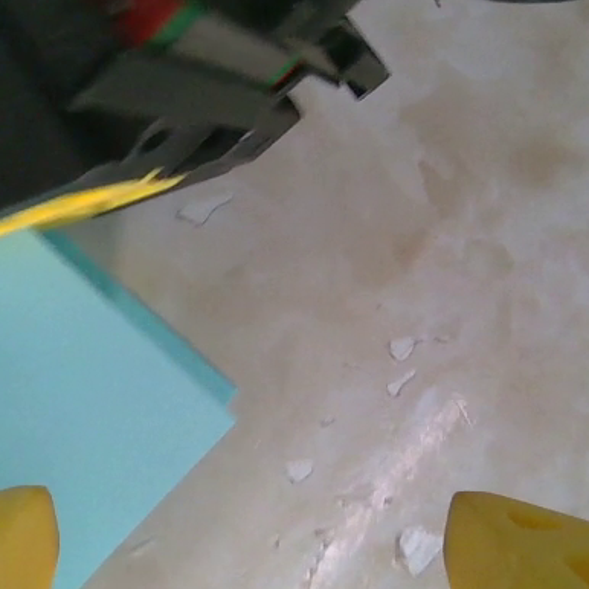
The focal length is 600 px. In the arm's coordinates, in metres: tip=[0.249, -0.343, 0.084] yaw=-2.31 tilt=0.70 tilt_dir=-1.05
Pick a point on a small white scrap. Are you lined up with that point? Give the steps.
Small white scrap: at (197, 211)
Going straight down, the gripper lands at: (185, 482)
Error right in the picture ~ 0.001 m
Error up in the picture ~ 0.075 m
Picture right, in the arm's axes = (cos(yaw), sin(yaw)) = (cos(-2.31), sin(-2.31)) = (-0.674, -0.739)
Picture up, in the arm's axes = (-sin(yaw), cos(yaw)) = (0.739, -0.674)
Move = error right * picture right + error up * picture up = 0.001 * (-0.674, -0.739) + 0.075 * (0.739, -0.674) = (0.055, -0.051) m
New position = tip + move = (0.249, -0.343) + (0.055, -0.051) = (0.304, -0.394) m
Length of the move = sqrt(0.055**2 + (-0.051)**2) = 0.075 m
Lined up (within 0.02 m)? 0.075 >= 0.02, so no
